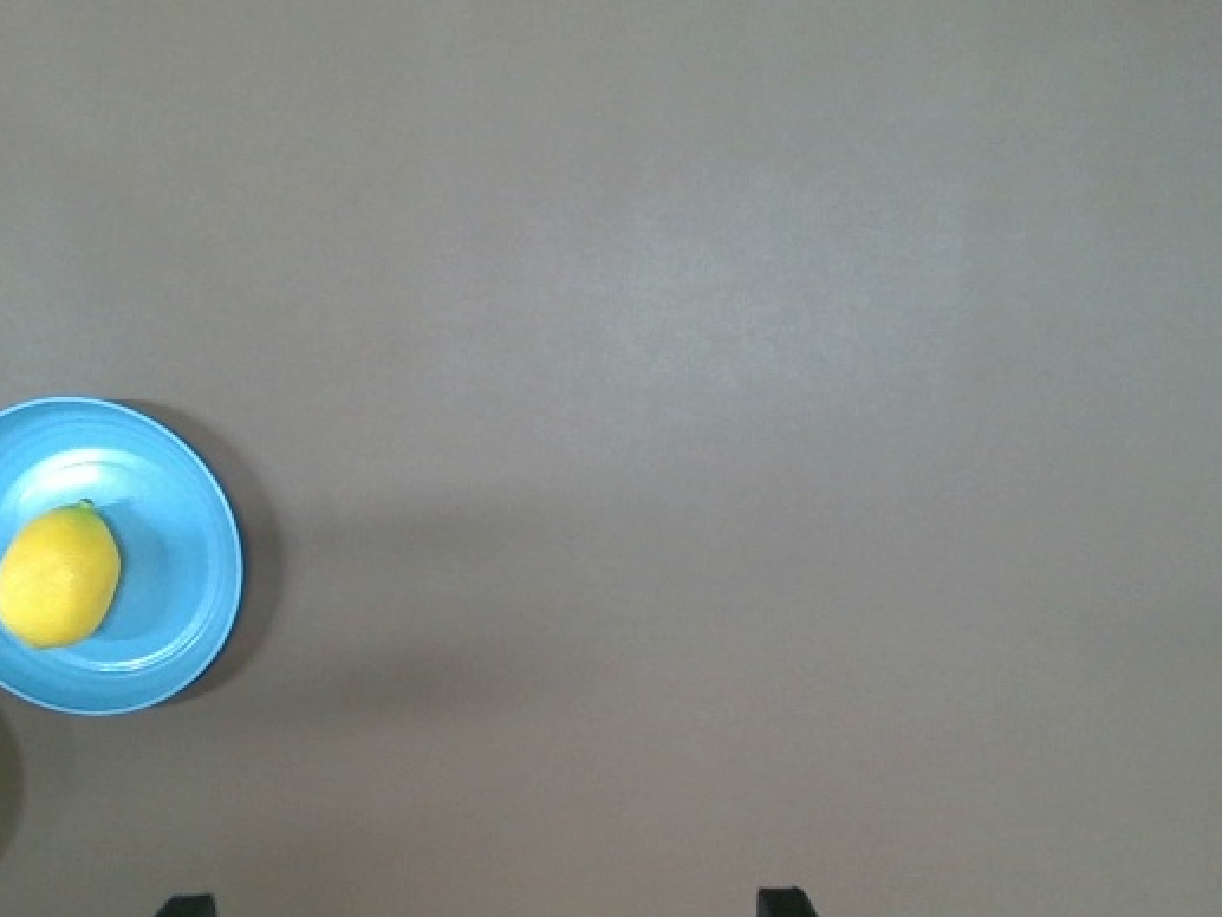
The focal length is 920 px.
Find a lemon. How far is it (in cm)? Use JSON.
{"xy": [60, 568], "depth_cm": 51.1}
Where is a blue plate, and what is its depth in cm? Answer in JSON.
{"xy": [43, 454], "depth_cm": 56.0}
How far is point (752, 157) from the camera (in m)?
0.54
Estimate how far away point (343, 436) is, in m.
0.57
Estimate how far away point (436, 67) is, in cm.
53.0
